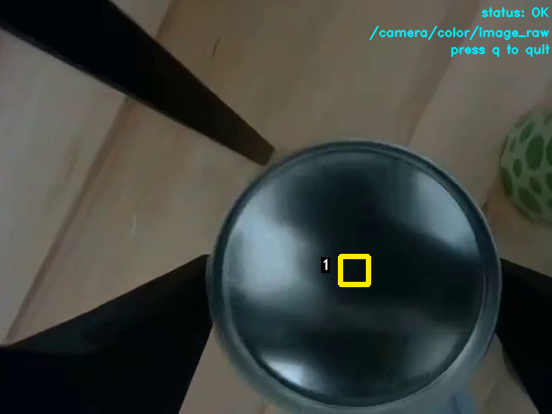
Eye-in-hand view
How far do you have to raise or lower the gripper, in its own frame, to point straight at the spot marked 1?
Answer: 1.3cm up
